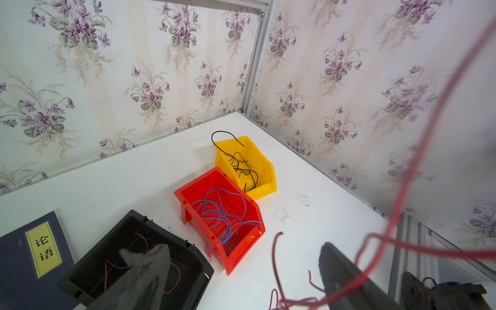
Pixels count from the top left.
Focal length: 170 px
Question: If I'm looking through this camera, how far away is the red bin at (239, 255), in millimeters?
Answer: About 344 mm from the camera.

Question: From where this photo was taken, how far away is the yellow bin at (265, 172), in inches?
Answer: Looks like 20.0 in.

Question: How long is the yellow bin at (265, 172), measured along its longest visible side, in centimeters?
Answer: I'd say 19.5 cm.

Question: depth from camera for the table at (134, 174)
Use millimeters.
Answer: Somewhere near 461 mm.

